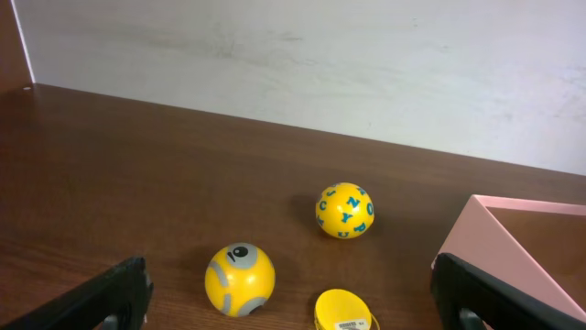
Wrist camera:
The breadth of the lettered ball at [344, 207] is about 6.4 centimeters.
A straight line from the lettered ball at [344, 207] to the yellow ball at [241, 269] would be 13.6 centimeters long.
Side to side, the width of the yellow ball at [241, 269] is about 5.6 centimeters.
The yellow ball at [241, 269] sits 22.7 centimeters from the camera.
